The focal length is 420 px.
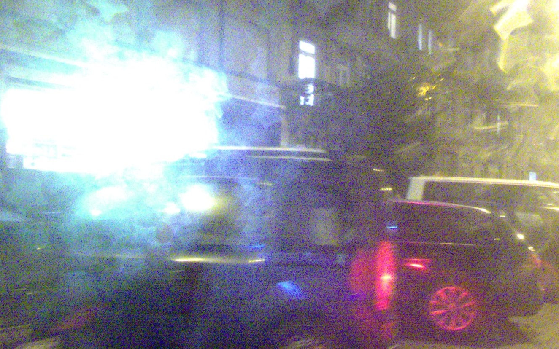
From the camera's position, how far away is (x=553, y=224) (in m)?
8.27

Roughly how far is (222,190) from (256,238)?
545 millimetres

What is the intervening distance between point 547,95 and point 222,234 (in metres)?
42.9

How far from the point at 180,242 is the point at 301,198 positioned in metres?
1.05

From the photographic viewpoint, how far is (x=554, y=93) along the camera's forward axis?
3982 centimetres

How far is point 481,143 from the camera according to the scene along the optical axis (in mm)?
28190

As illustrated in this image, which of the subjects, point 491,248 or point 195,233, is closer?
point 195,233

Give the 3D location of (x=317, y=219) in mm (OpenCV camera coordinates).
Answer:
(297, 352, 3333)

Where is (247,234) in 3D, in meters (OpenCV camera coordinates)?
(-0.26, 0.47, 3.33)

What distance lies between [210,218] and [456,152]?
2575cm

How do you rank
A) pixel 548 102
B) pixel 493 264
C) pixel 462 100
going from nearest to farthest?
1. pixel 493 264
2. pixel 462 100
3. pixel 548 102

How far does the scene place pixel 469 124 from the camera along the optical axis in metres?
28.1

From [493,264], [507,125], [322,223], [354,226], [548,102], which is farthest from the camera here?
[548,102]

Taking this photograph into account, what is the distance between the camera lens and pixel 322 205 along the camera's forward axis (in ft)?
10.8

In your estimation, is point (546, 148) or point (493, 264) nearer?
point (493, 264)

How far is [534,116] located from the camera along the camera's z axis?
35.0 m

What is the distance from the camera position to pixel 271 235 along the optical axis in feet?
10.0

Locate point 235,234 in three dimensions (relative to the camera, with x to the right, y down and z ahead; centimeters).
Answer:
(-36, 47, 335)

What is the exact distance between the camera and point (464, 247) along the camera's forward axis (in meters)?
4.87

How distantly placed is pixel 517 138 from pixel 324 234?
34427 millimetres

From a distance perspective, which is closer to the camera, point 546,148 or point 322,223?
point 322,223

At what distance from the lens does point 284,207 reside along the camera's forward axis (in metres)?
3.40

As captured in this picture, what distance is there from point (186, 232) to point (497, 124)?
3189 cm
